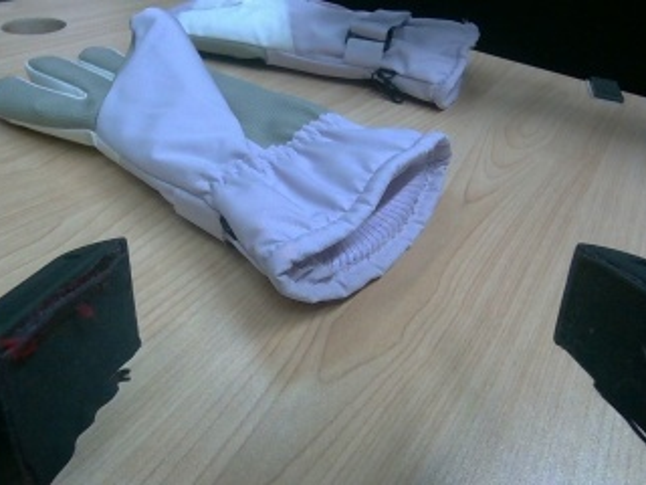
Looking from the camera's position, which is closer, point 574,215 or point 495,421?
point 495,421

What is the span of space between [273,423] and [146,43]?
18.9 centimetres

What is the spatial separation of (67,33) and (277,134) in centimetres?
27.8

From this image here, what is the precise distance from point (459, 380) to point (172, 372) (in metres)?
0.091

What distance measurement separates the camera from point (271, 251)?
139mm

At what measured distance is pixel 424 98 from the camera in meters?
0.297

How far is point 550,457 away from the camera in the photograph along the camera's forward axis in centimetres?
12.7

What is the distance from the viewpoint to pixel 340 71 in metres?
0.311

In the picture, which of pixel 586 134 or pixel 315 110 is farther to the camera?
pixel 586 134

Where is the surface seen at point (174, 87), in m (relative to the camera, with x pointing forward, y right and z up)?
(0.191, -0.066, 0.069)

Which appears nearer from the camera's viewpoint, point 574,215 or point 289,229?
point 289,229

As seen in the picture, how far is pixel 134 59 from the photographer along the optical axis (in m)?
0.206

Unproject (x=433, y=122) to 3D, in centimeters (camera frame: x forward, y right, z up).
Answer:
(28.8, 7.1, 7.8)

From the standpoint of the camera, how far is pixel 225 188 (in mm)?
159

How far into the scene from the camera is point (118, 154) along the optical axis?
0.192 metres

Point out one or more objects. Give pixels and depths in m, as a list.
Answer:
- grey-palmed glove (221,152): 0.173 m

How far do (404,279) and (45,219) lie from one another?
0.153 m

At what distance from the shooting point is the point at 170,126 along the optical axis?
0.178 meters
